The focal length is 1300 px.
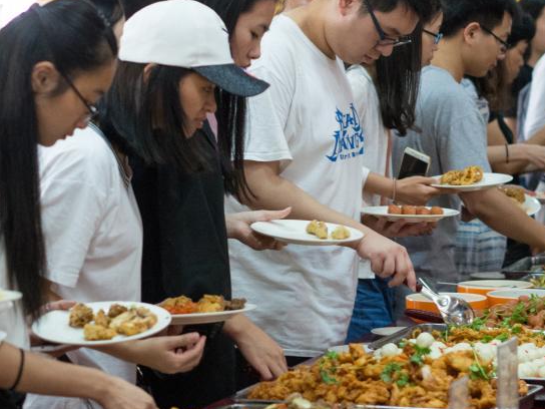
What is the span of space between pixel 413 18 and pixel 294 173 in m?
0.41

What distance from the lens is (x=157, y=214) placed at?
7.33 ft

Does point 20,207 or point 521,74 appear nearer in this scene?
point 20,207

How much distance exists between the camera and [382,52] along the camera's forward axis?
2746 millimetres

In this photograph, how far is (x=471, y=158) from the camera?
11.3ft

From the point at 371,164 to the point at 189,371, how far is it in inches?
43.4

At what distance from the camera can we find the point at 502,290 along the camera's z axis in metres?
3.08

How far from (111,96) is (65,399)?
0.50 metres

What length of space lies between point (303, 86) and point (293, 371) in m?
0.72

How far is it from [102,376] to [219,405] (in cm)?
28

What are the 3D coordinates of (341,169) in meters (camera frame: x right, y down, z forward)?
(0.15, -0.07, 2.79)

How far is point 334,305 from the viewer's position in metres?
2.69

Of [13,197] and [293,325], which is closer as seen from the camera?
[13,197]

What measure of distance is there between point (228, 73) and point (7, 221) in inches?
20.9

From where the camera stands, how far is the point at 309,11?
2781 millimetres

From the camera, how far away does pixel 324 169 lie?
2.76m

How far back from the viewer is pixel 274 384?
2.13 m

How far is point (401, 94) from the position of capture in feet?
10.3

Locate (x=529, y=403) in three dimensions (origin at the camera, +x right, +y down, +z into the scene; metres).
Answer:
(0.41, 0.32, 2.06)

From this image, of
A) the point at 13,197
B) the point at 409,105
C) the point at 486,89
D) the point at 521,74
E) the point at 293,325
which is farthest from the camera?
the point at 521,74

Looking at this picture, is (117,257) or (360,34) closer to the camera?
(117,257)

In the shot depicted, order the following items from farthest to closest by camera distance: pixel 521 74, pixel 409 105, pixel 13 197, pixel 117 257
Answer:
pixel 521 74, pixel 409 105, pixel 117 257, pixel 13 197

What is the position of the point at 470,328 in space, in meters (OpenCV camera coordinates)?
(0.40, 0.25, 2.60)
